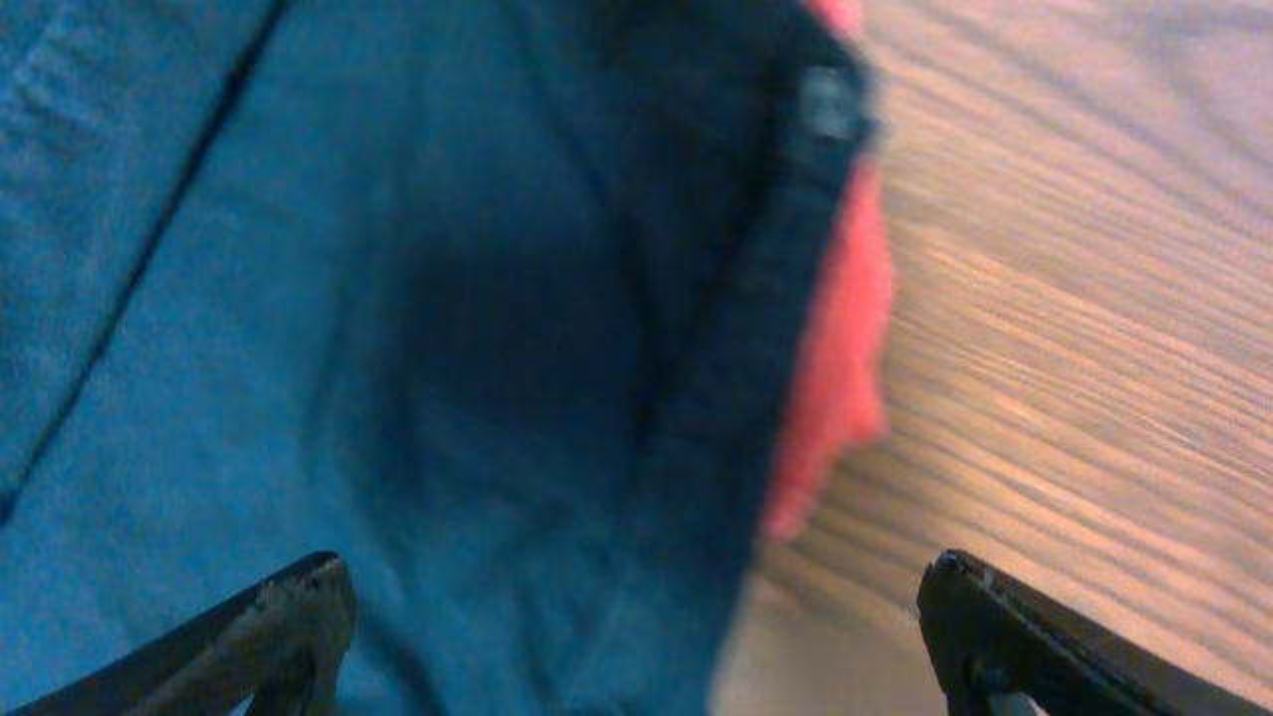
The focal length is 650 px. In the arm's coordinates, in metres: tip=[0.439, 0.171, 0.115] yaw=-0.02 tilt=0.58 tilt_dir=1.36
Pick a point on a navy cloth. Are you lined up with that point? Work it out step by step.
Navy cloth: at (412, 231)
Spot straight below the gripper: (604, 523)
Offset right in the image: about -0.050 m
Offset up in the image: about 0.073 m
Image right, in the arm's axes = (cos(yaw), sin(yaw)) = (cos(-0.02), sin(-0.02)) = (1.000, -0.020)
Image up, in the arm's axes = (-sin(yaw), cos(yaw)) = (0.020, 1.000)
Move = offset right * image right + offset up * image up = -0.050 * (1.000, -0.020) + 0.073 * (0.020, 1.000) = (-0.049, 0.074) m
New position = tip + move = (0.439, 0.171) + (-0.049, 0.074) = (0.390, 0.245) m
Distance to move = sqrt((-0.049)^2 + 0.074^2) = 0.089 m
Lined up (within 0.02 m)? 0.089 >= 0.02, so no
